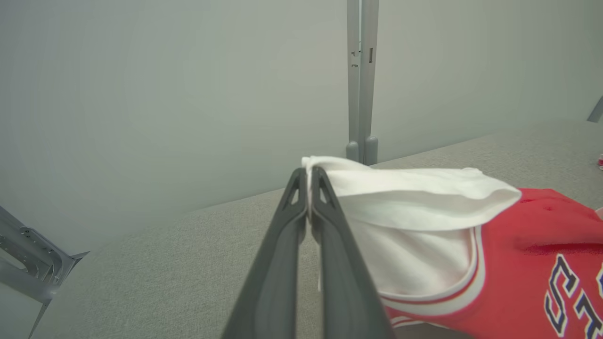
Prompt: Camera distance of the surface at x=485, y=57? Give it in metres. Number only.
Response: 0.634

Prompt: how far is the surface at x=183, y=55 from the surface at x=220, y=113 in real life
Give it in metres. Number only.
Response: 0.150

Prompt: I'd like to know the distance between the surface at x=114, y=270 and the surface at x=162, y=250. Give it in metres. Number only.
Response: 0.071

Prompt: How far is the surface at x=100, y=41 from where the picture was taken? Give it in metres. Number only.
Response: 0.447

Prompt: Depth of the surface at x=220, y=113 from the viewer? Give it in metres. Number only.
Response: 0.581

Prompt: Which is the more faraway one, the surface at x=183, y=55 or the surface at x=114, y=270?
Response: surface at x=183, y=55

